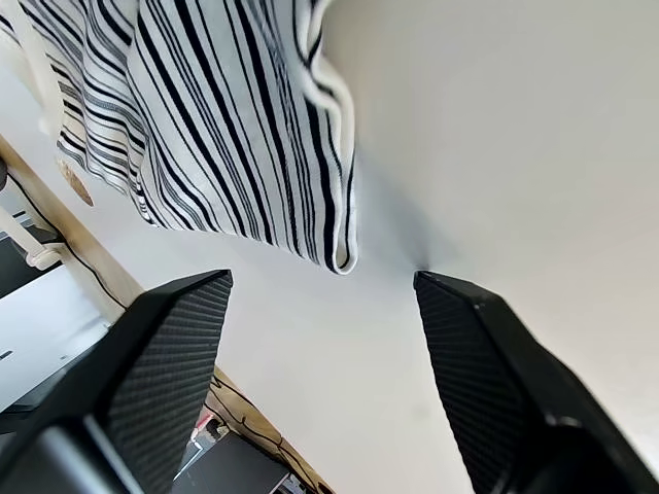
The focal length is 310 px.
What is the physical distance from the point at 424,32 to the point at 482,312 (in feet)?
0.187

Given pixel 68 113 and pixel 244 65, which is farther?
pixel 68 113

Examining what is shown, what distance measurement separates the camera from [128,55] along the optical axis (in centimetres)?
10.3

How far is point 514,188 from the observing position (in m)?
0.067

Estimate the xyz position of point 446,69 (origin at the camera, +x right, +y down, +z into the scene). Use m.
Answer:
(0.023, -0.039, 0.062)

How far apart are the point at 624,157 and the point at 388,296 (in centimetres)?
7.0

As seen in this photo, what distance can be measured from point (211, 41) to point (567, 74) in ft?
0.262

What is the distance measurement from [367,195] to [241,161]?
4.5 cm

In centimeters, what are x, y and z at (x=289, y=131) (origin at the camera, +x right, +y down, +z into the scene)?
(-1.1, -3.6, 8.6)

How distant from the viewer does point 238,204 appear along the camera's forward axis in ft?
0.395

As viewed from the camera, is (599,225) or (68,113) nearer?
(599,225)

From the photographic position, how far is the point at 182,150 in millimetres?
117

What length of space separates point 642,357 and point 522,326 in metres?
0.037

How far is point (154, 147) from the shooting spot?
0.127 meters

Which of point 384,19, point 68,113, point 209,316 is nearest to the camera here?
point 384,19

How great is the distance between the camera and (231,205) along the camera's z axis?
0.124 meters

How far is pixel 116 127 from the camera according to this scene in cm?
13.8

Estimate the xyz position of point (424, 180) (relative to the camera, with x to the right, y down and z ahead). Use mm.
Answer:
(23, -21, 77)

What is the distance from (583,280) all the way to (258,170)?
3.67 inches

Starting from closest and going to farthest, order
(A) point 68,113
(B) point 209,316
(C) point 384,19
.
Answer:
(C) point 384,19 → (B) point 209,316 → (A) point 68,113

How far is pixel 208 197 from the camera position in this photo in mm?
129

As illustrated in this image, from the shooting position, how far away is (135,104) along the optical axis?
0.117m
